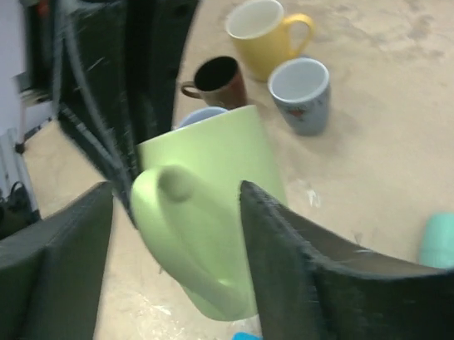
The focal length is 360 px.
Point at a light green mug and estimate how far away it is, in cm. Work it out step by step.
Position in the image: (198, 160)
Opposite edges: (184, 127), (247, 317)
Size in the image = sqrt((247 - 184)^2 + (317 - 127)^2) = 200 px
Physical size: about 10.0 cm
Depth = focal length * physical size / size in the image = 360 * 10.0 / 200 = 18.0 cm
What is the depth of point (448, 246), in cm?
31.4
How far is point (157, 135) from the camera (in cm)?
18.1
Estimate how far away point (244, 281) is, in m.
0.17
